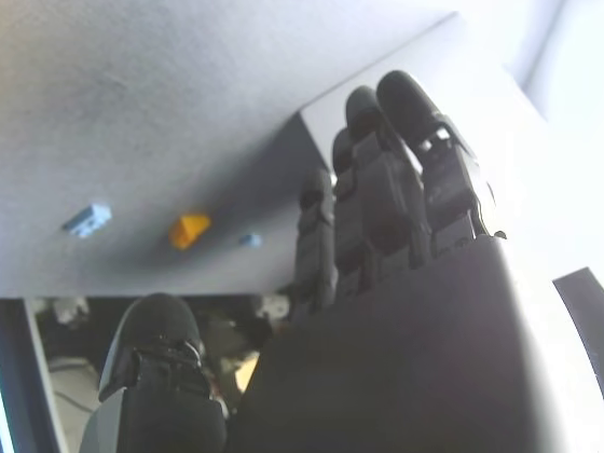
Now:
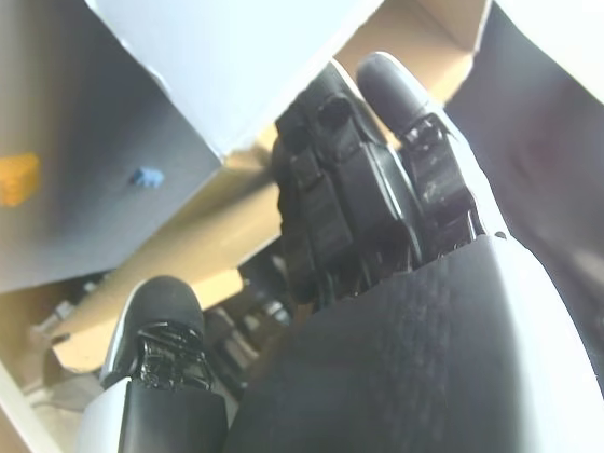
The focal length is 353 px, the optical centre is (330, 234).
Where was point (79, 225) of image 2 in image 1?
[189, 262]
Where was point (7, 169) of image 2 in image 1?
[191, 224]
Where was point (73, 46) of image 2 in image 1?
[274, 168]
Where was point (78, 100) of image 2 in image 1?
[253, 193]
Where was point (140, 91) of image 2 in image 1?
[287, 192]
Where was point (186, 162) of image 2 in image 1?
[278, 234]
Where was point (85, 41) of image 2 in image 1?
[282, 166]
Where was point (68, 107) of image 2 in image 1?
[246, 195]
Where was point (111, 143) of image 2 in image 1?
[249, 217]
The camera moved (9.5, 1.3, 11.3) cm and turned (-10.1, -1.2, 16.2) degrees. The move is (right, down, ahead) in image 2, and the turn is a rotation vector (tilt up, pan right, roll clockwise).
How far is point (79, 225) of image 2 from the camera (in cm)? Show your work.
Same point in image 1: (189, 262)
Lens distortion: small
Corrected for the turn = (189, 262) rotated by (10.1, 1.2, -16.2) degrees = (203, 237)
Parallax in x = 203 − 79 = 124 px
Pixels from centre = 203 − 330 = -127 px
Depth = (focal length × move right − pixels from centre × move ahead) ÷ parallax = (353 × 9.5 − (-127) × 11.3) ÷ 124 = (3353.5 − (-1435.1)) ÷ 124 = 4788.6 ÷ 124 = 38.6 cm
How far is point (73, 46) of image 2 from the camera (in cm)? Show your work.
Same point in image 1: (274, 168)
Lens distortion: small
Corrected for the turn = (274, 168) rotated by (10.1, 1.2, -16.2) degrees = (253, 120)
Parallax in x = 253 − 73 = 180 px
Pixels from centre = 253 − 330 = -77 px
Depth = (focal length × move right − pixels from centre × move ahead) ÷ parallax = (353 × 9.5 − (-77) × 11.3) ÷ 180 = (3353.5 − (-870.1)) ÷ 180 = 4223.6 ÷ 180 = 23.5 cm
